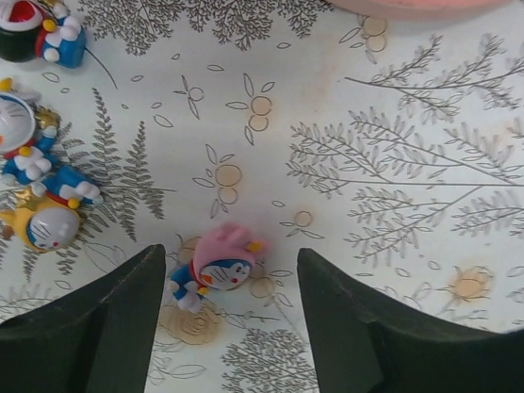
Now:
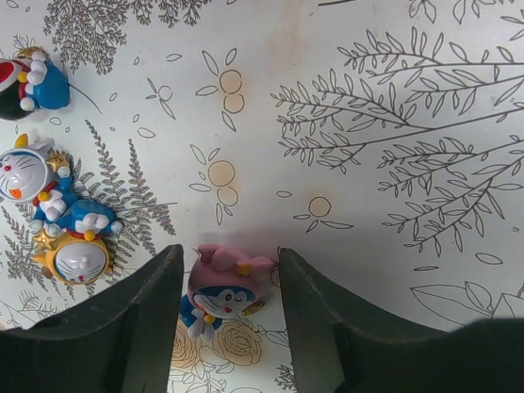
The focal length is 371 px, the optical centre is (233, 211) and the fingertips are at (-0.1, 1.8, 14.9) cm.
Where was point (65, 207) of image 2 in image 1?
[50, 168]
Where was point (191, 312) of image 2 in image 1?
[184, 286]
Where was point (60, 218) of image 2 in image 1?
[42, 178]
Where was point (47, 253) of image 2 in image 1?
[21, 212]
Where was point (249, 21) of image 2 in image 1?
[291, 67]
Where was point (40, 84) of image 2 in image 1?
[72, 41]
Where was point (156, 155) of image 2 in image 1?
[167, 143]
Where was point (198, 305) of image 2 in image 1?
[202, 277]
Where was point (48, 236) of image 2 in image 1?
[34, 195]
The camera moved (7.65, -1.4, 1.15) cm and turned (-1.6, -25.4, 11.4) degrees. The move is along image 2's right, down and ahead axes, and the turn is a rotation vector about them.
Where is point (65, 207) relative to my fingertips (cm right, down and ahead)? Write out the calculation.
Same point in image 1: (50, 168)
Lens distortion: small
Without the rotation = (50, 168) rotated by (1.6, 25.4, -11.4) degrees = (221, 180)
Disparity in x = 221 - 65 = 156 px
Pixels from centre = 221 - 233 = -12 px
Depth = (focal length · move right - pixels from centre · move ahead) / disparity = (371 · 7.65 - (-12) · 1.15) / 156 = (2838.15 - (-13.8)) / 156 = 2851.95 / 156 = 18.3 cm
Right of the camera = (x - centre x) · depth / focal length = (65 - 233) · 18.3 / 371 = -8.3 cm
Down from the camera = (y - centre y) · depth / focal length = (207 - 211) · 18.3 / 371 = -0.2 cm
From the fingertips = (right, down, depth) - fingertips = (-8.3, -0.2, 18.3) - (-0.1, 1.8, 14.9) = (-8.2, -2.0, 3.4) cm
Between the fingers? no
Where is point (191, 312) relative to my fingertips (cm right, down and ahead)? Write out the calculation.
Same point in image 1: (184, 286)
Lens distortion: small
Without the rotation = (184, 286) rotated by (1.6, 25.4, -11.4) degrees = (367, 270)
Disparity in x = 367 - 191 = 176 px
Pixels from centre = 367 - 233 = 134 px
Depth = (focal length · move right - pixels from centre · move ahead) / disparity = (371 · 7.65 - 134 · 1.15) / 176 = (2838.15 - 154.1) / 176 = 2684.05 / 176 = 15.3 cm
Right of the camera = (x - centre x) · depth / focal length = (191 - 233) · 15.3 / 371 = -1.7 cm
Down from the camera = (y - centre y) · depth / focal length = (312 - 211) · 15.3 / 371 = 4.2 cm
From the fingertips = (right, down, depth) - fingertips = (-1.7, 4.2, 15.3) - (-0.1, 1.8, 14.9) = (-1.6, 2.4, 0.4) cm
Between the fingers? maybe
